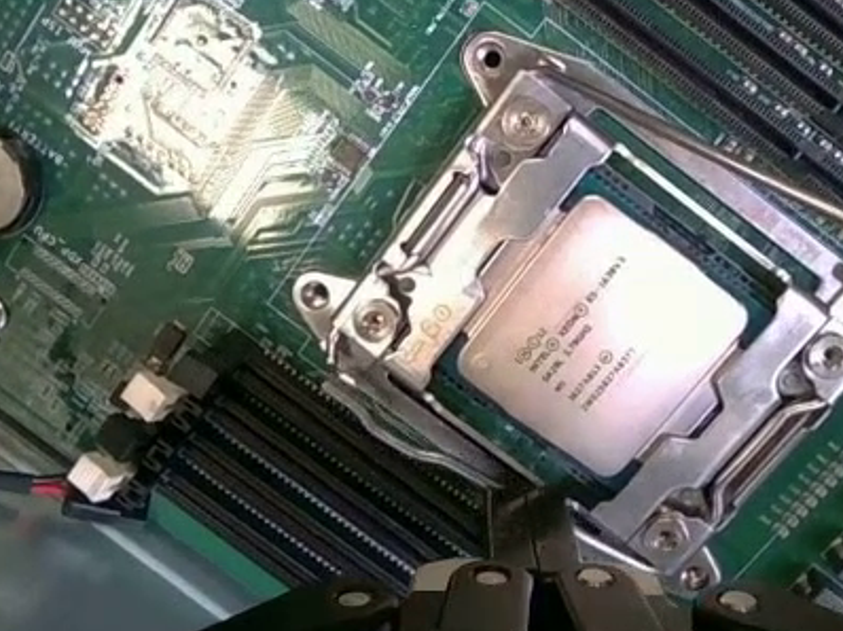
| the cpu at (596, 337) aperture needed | 3.8 centimeters |
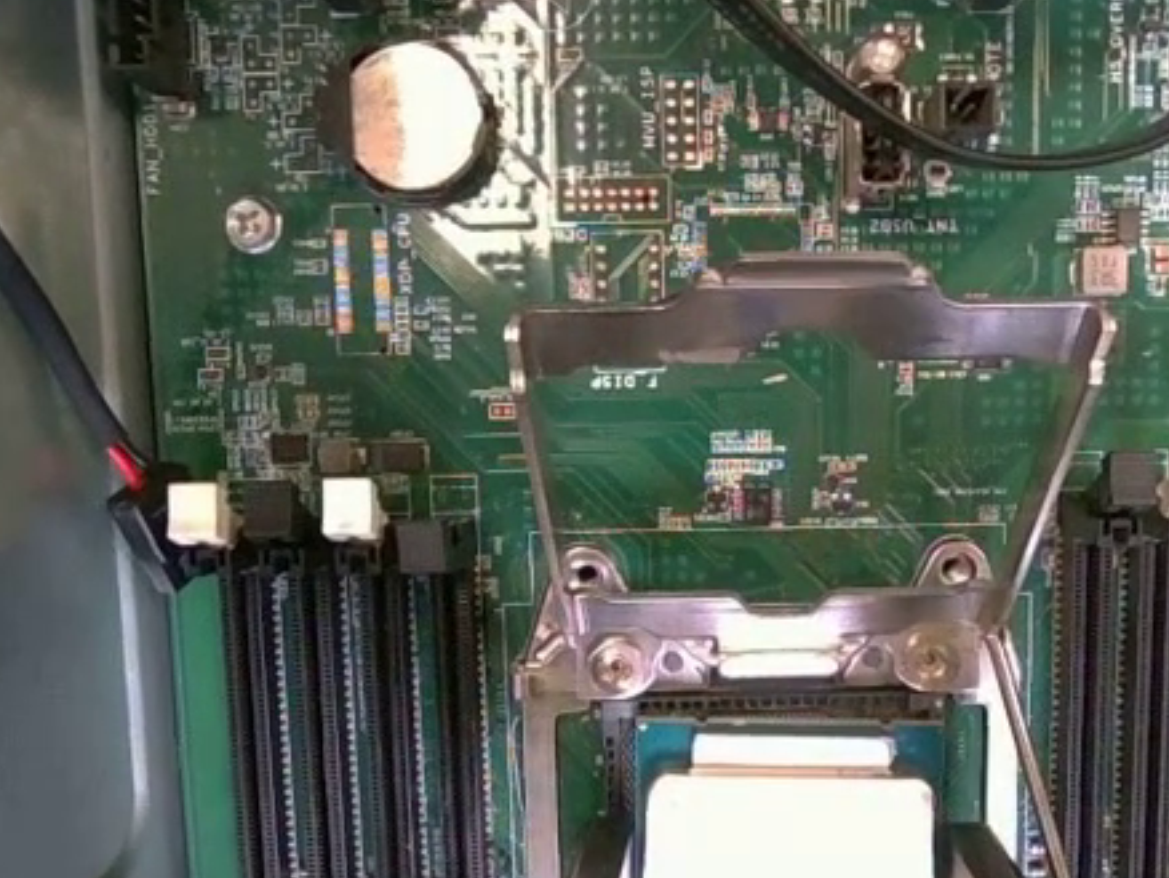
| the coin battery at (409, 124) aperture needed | 2.1 centimeters |
